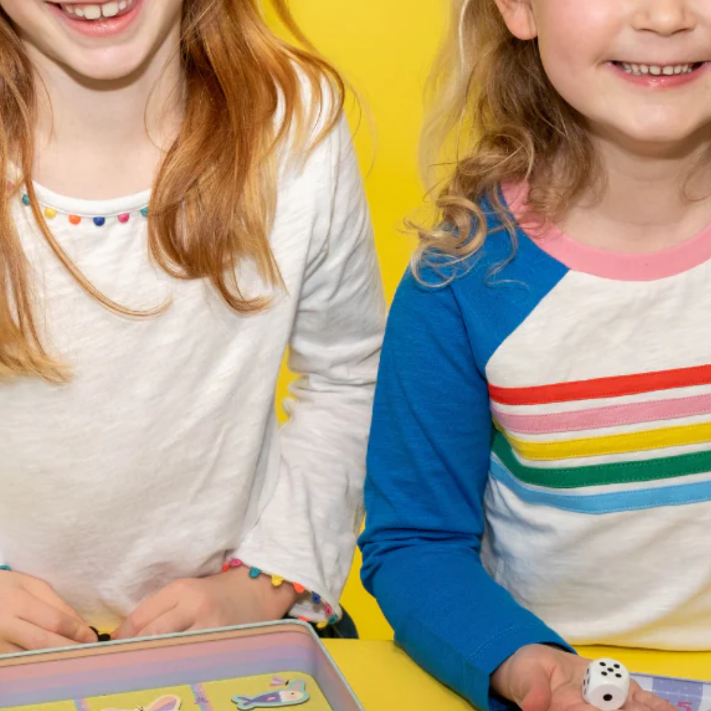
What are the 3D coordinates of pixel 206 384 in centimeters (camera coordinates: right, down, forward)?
(-12, 2, 146)

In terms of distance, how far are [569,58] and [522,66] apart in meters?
0.13

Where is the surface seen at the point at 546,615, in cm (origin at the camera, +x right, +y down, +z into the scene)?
(14, 20, 141)

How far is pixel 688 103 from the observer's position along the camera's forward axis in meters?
1.30

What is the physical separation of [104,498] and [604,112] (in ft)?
1.60

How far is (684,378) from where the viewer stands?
4.45 feet

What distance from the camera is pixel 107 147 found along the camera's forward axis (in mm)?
1425

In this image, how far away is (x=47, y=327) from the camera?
1.41 metres

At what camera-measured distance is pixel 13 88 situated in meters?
1.41

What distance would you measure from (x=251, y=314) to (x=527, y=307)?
0.23m

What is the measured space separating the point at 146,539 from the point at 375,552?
0.22 meters

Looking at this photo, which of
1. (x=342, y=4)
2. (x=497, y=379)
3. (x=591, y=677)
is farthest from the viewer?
(x=342, y=4)

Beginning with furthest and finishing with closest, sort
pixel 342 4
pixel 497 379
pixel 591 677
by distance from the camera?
pixel 342 4, pixel 497 379, pixel 591 677

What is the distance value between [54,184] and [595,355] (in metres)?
0.42

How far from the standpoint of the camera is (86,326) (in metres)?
1.42

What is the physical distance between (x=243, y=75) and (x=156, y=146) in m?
0.09

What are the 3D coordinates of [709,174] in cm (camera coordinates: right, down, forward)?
(26, -13, 139)

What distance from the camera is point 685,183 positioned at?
1382 millimetres

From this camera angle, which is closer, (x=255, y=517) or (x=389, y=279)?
(x=255, y=517)

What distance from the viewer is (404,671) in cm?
125

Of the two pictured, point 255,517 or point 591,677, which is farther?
point 255,517

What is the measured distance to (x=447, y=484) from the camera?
1374mm

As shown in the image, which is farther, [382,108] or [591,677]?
[382,108]
